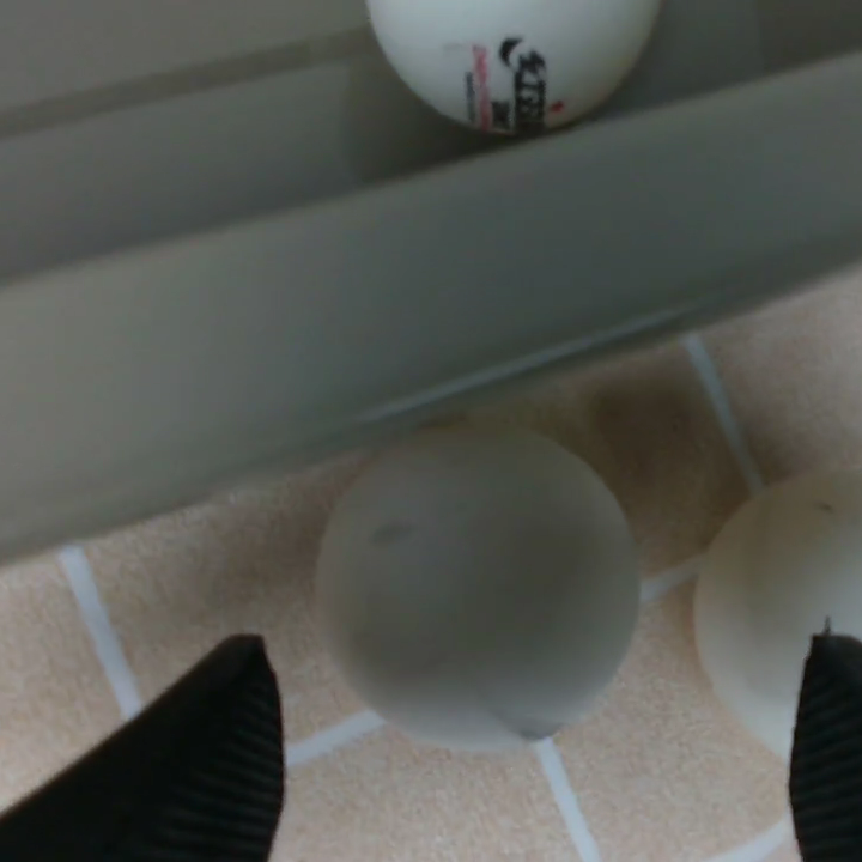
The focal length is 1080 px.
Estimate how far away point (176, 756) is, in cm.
8.8
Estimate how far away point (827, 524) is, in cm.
13.5
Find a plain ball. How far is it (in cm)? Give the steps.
Location: (511, 64)
Endpoints: (393, 67), (631, 67)
Size in pixels = 631 - 393 = 238 px
True size ≈ 3.2 cm
Depth = focal length * true size / size in pixels = 1080 * 3.2 / 238 = 14.5 cm
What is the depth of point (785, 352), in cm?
17.5
